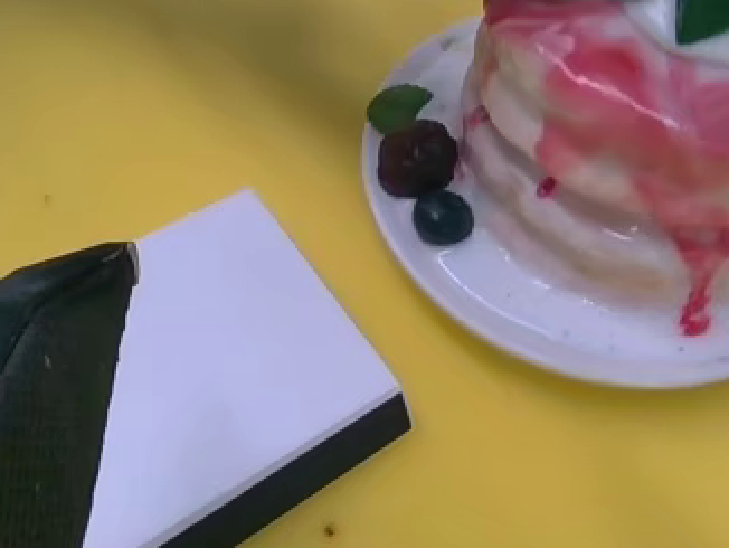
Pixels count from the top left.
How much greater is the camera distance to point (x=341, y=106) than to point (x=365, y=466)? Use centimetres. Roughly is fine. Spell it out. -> five centimetres
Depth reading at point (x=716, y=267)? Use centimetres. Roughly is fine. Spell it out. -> nineteen centimetres
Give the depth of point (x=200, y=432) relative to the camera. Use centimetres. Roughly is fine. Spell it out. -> eighteen centimetres
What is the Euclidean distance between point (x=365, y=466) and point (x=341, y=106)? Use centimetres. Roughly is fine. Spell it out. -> ten centimetres
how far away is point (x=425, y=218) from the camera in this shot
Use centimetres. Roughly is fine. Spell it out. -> twenty centimetres
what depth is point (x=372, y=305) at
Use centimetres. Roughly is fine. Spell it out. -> twenty-one centimetres
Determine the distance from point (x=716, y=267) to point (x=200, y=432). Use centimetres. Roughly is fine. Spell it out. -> eleven centimetres
